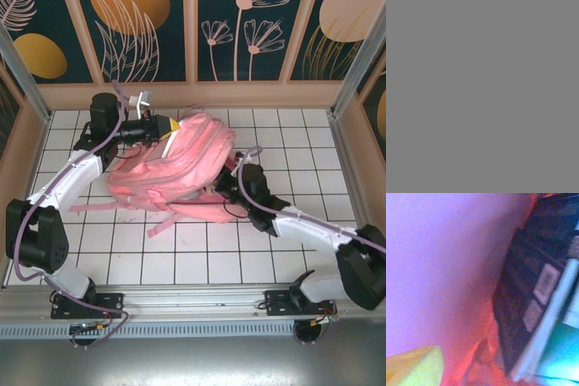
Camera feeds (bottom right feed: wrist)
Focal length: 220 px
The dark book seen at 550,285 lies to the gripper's right.
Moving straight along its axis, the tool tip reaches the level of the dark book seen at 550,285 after 10.8 cm.
